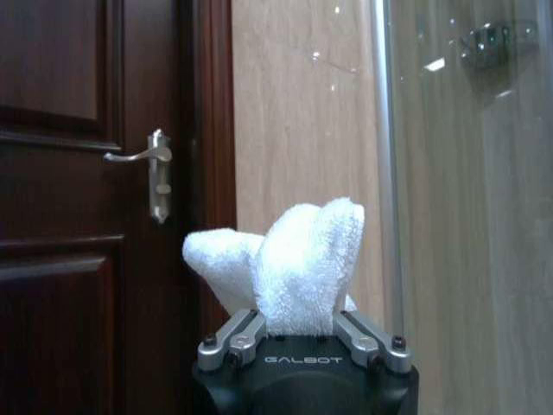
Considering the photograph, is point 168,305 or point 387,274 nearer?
point 168,305

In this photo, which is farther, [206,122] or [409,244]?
[409,244]

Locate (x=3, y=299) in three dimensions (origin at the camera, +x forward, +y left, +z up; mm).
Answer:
(447, 441, -108)

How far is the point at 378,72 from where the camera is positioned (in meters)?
0.883

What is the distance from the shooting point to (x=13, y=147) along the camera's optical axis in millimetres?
462

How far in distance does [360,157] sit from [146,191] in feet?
1.896

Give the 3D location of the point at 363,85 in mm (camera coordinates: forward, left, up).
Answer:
(856, -256, 286)

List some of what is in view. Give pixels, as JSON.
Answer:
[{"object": "towel", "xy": [298, 266]}]

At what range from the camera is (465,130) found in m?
0.721

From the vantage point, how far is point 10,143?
461 mm

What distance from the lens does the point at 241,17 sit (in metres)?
0.626

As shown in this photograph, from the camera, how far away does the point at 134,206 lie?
0.562 meters

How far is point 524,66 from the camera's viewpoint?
61.9cm

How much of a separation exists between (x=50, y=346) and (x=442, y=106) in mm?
975

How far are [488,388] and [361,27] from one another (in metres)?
0.809

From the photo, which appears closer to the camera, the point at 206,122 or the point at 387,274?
the point at 206,122

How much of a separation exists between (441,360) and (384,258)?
24.7cm

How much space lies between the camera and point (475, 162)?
69.3cm
